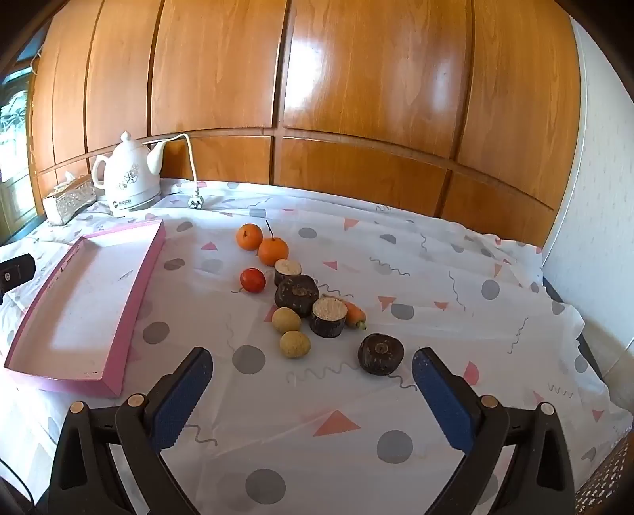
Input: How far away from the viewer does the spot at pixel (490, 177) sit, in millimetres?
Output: The depth is 409 mm.
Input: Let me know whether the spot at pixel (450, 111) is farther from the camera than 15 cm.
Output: yes
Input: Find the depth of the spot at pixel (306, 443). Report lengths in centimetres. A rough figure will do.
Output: I'd say 15 cm.
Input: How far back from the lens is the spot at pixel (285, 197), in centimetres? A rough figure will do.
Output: Somewhere near 49 cm.
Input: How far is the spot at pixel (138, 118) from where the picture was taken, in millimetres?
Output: 438 mm.
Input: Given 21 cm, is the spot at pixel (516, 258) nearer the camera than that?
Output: no
